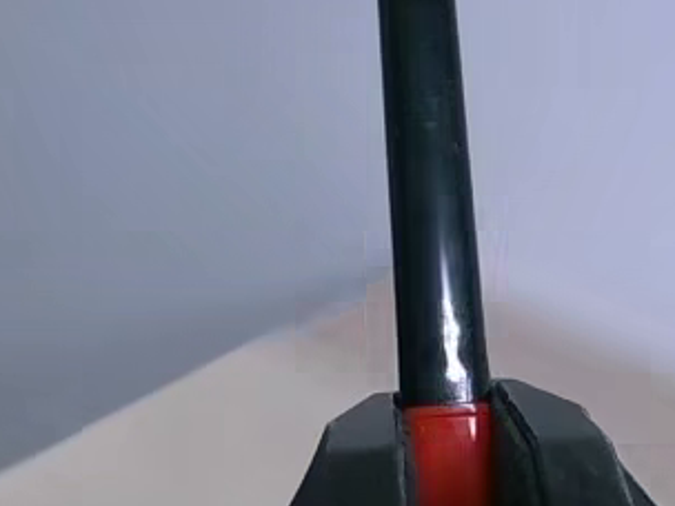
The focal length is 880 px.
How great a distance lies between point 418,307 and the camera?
9.6 centimetres

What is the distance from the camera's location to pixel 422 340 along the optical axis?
0.310 feet

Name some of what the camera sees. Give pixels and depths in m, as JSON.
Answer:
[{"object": "marker", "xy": [420, 163], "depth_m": 0.100}]

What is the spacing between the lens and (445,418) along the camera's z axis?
90 millimetres

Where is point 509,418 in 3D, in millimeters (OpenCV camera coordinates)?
(17, 17, 86)

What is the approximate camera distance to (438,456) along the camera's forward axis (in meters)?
0.09

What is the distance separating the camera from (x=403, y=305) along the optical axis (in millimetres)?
97

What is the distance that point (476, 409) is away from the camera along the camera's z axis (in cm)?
9.0

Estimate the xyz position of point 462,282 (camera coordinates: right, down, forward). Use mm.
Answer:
(14, 4, 97)

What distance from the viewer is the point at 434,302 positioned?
9.5 centimetres

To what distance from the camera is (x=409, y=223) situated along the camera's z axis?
99mm
